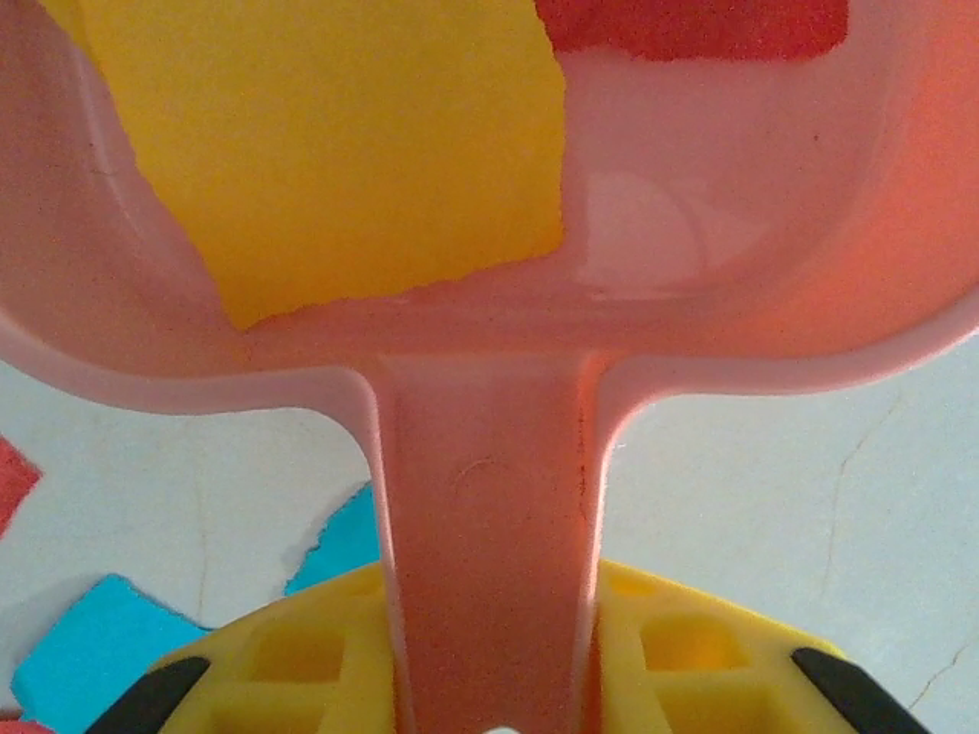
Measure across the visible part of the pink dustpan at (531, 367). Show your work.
True size ≈ 8.9 cm
Endpoints: (20, 367), (903, 367)
Apparent size = 903 - 20 = 883 px
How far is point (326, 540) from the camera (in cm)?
13.4
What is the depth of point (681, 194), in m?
0.09
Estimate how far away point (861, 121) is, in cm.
8.5
